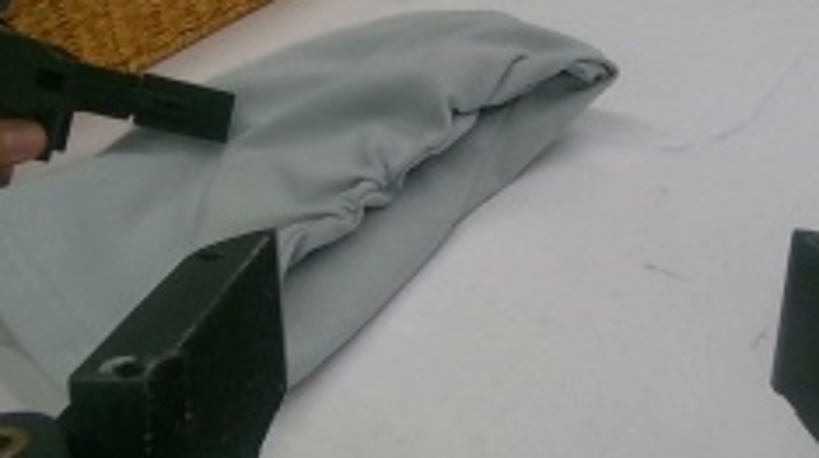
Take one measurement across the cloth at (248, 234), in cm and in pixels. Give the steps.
Real span ≈ 24.1 cm
Opposite edges: (13, 342), (614, 67)
Span in the image = √((614 − 13)² + (342 − 67)²) = 661 px
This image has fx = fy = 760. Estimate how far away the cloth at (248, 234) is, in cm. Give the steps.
Depth = focal length × real span ÷ span in the image = 760 × 24.1 ÷ 661 = 27.7 cm
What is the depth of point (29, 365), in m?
0.278
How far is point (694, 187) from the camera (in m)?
0.279
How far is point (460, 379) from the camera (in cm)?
22.9
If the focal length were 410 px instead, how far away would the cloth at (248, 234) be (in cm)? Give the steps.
Depth = focal length × real span ÷ span in the image = 410 × 24.1 ÷ 661 = 14.9 cm
